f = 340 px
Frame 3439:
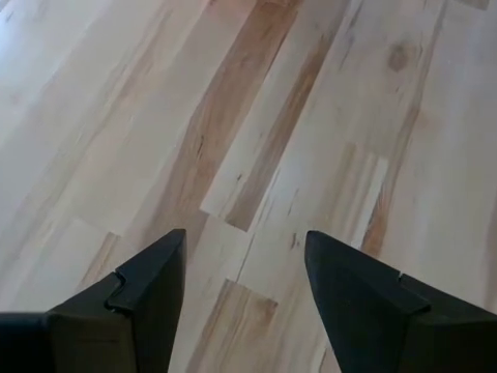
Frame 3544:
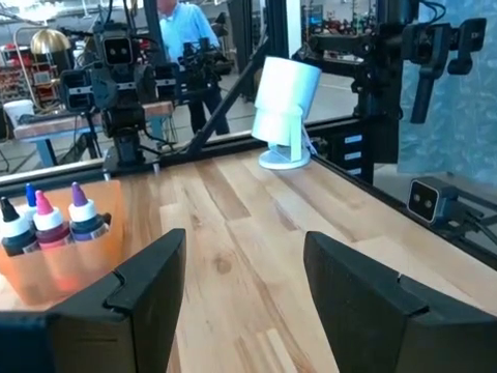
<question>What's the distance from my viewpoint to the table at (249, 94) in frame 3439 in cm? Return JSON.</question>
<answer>{"value_cm": 31.4}</answer>
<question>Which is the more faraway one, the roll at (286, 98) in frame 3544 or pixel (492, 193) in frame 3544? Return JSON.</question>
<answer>{"value": "pixel (492, 193) in frame 3544"}</answer>
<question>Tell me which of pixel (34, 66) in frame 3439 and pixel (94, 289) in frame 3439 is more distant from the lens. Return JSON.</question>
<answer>{"value": "pixel (34, 66) in frame 3439"}</answer>
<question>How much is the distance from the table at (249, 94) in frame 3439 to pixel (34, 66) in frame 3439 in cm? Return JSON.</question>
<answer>{"value_cm": 20.4}</answer>
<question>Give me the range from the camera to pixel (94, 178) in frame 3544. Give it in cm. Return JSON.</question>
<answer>{"value_cm": 71.6}</answer>
